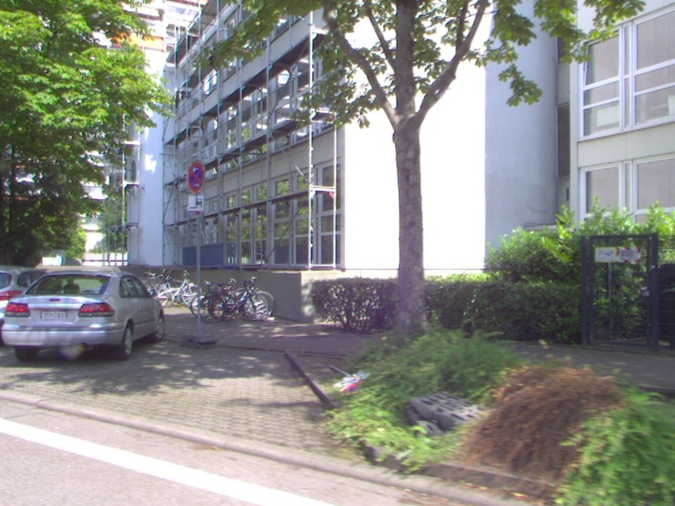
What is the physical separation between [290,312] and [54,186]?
1015cm

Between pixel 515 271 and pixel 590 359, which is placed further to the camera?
pixel 515 271

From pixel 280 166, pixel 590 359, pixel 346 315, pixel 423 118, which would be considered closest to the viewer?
pixel 423 118

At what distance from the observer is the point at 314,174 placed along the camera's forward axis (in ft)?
60.8

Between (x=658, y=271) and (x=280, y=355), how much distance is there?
6.52 m

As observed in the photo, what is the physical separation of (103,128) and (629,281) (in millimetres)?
13948

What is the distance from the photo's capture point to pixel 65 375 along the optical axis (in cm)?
898

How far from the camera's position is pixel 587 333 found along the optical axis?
35.2 ft

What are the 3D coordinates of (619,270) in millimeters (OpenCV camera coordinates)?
(5308, 310, 11352)

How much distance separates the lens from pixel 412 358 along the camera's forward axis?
19.7 ft

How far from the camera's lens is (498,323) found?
11.6 m

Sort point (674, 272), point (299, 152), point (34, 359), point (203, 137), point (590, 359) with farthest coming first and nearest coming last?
1. point (203, 137)
2. point (299, 152)
3. point (674, 272)
4. point (34, 359)
5. point (590, 359)

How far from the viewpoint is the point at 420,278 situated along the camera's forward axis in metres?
8.06

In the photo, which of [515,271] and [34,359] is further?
[515,271]

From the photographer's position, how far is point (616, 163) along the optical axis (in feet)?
56.3

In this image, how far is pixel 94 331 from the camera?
960cm

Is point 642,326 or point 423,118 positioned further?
point 642,326

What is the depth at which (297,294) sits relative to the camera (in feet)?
54.1

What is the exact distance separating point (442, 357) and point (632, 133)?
13526 mm

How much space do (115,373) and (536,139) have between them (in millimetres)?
15316

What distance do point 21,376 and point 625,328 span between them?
1072 cm

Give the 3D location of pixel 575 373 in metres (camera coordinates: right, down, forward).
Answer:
(3.36, 1.64, 8.57)

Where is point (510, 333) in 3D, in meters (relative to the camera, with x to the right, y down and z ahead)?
(3.28, 1.47, 11.58)
